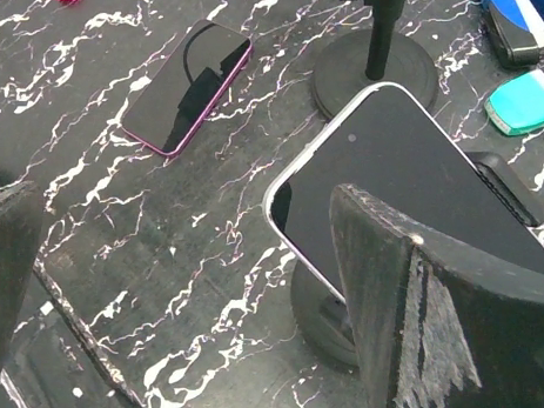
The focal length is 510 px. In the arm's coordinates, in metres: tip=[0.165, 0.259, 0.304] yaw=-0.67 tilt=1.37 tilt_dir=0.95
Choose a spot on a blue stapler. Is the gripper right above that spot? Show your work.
Blue stapler: at (537, 22)
Going straight down, the gripper lands at: (280, 326)
Gap right in the image ≈ 0.244 m
Gap up in the image ≈ 0.236 m
Image right, in the arm's axes = (cos(yaw), sin(yaw)) = (cos(-0.67), sin(-0.67)) = (0.784, -0.621)
Image up, in the arm's axes = (-sin(yaw), cos(yaw)) = (0.621, 0.784)
Move = gap right * image right + gap up * image up = 0.244 * (0.784, -0.621) + 0.236 * (0.621, 0.784) = (0.338, 0.034) m
New position = tip + move = (0.165, 0.259) + (0.338, 0.034) = (0.503, 0.293) m
Length of the move = sqrt(0.338^2 + 0.034^2) = 0.340 m
Lined up (within 0.02 m)? 0.340 >= 0.02, so no
